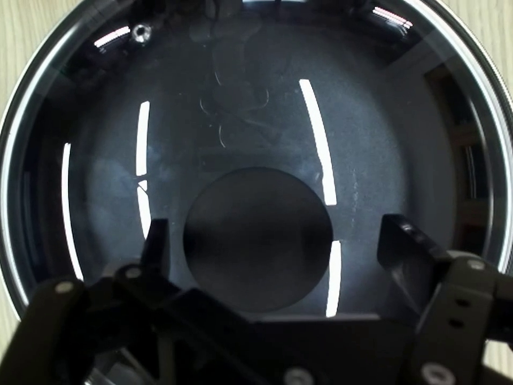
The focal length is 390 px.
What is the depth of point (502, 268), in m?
0.207
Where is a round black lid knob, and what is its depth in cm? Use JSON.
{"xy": [258, 240], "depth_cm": 14.8}
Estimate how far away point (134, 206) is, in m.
0.267
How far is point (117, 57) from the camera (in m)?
0.236
